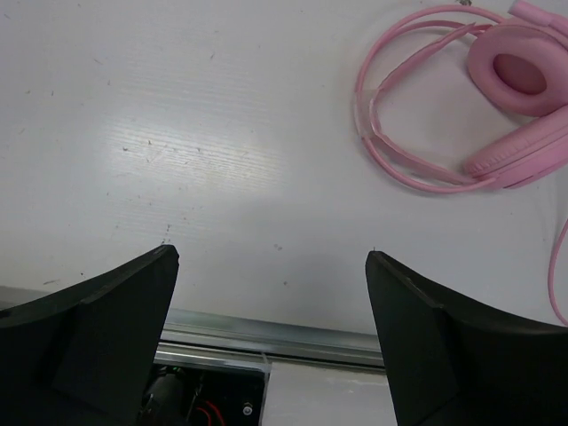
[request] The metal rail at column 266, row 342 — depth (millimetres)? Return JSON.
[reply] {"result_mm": 385}
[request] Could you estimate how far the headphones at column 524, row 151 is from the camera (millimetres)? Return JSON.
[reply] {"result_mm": 299}
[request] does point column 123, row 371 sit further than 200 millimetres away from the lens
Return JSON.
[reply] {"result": false}
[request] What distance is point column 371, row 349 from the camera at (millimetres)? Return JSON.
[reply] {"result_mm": 393}
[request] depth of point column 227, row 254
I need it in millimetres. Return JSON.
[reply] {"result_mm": 375}
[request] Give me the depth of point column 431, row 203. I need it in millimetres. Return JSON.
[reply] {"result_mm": 390}
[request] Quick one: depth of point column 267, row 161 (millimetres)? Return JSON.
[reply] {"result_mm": 373}
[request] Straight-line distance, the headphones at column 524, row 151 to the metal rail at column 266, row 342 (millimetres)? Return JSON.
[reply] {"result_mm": 312}
